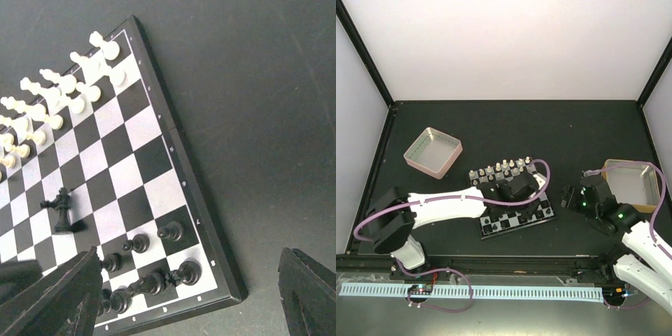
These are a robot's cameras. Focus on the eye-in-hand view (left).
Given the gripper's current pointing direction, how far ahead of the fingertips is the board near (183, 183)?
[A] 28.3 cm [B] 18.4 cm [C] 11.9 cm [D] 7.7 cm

[C] 11.9 cm

